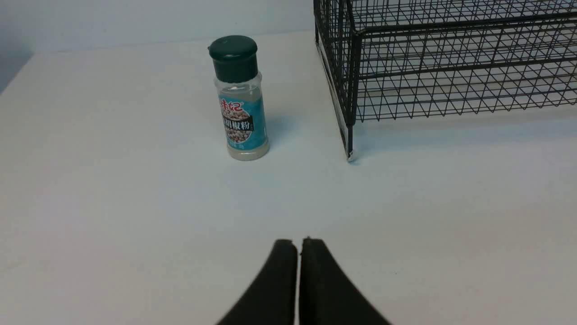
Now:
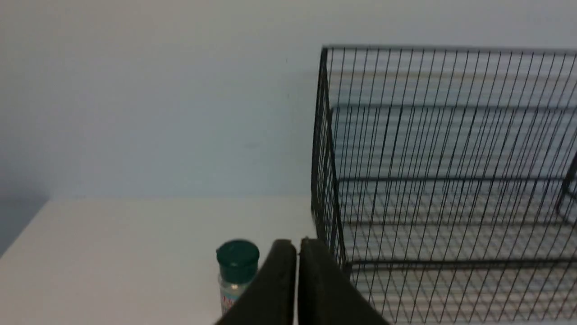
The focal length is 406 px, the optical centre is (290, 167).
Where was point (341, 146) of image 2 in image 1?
out of view
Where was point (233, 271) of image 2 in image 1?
[230, 67]
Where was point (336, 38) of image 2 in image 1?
out of view
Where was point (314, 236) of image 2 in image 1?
[320, 66]
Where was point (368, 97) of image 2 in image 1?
out of view
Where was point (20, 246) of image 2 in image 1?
[8, 94]
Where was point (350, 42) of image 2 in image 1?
out of view
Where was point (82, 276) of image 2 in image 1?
[76, 113]
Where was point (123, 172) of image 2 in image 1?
[106, 17]
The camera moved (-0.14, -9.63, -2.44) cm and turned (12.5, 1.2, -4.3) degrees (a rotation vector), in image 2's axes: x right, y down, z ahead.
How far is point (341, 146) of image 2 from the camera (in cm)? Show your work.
Match in image 1: out of view, so can't triangulate
Depth: about 55.4 cm
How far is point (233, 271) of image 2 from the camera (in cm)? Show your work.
Match in image 1: (230, 67)
Lens distortion: small
With the camera's turn undone = (230, 67) rotated by (-12.5, -1.2, 4.3) degrees = (227, 153)
Disparity in y = 153 - 271 = -118 px
Pixels from centre = 153 - 167 = -14 px
Depth = (focal length * move down - pixels from centre * move ahead) / disparity = (406 * (-9.63) - (-14) * (-2.44)) / (-118) = (-3909.78 - 34.16) / (-118) = -3943.94 / (-118) = 33.4 cm
